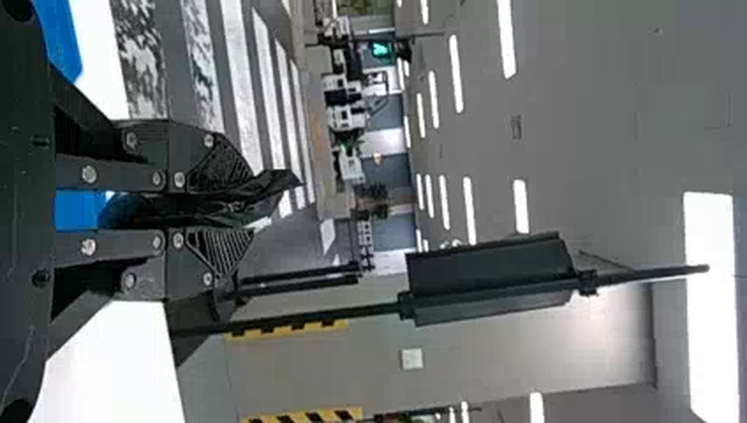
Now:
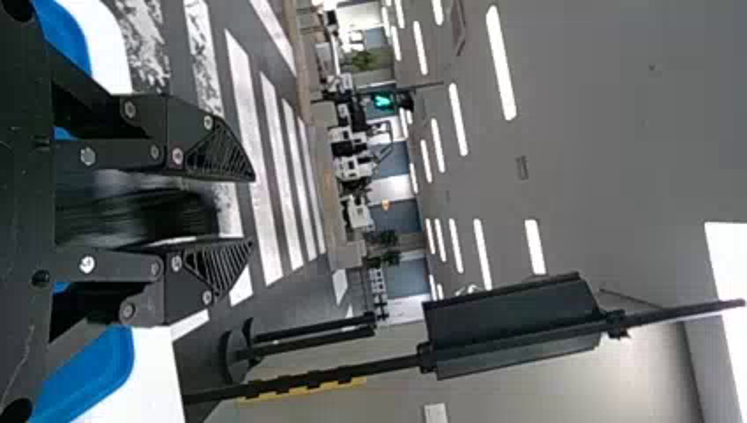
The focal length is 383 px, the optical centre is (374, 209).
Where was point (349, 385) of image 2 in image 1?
[332, 327]
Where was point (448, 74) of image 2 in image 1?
[449, 25]
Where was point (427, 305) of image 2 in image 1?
[410, 256]
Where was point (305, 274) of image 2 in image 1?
[293, 222]
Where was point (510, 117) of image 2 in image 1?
[508, 74]
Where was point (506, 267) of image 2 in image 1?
[491, 224]
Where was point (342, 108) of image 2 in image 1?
[338, 54]
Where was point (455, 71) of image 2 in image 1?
[457, 22]
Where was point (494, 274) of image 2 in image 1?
[478, 231]
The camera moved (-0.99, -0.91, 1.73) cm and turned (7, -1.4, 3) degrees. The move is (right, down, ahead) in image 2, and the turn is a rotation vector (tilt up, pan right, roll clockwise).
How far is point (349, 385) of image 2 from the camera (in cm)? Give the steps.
Match in image 1: (332, 327)
Lens distortion: small
Corrected for the turn = (332, 327) rotated by (-7, 1.4, -3) degrees = (347, 382)
Parallax in y = 382 − 385 = -3 px, too small to triangulate
Estimated depth ≈ 219.8 cm
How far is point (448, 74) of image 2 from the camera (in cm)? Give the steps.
Match in image 1: (449, 25)
Lens distortion: small
Corrected for the turn = (449, 25) rotated by (-7, 1.4, -3) degrees = (447, 75)
Parallax in x = 447 − 448 = -1 px, too small to triangulate
Estimated depth ≈ 634.4 cm
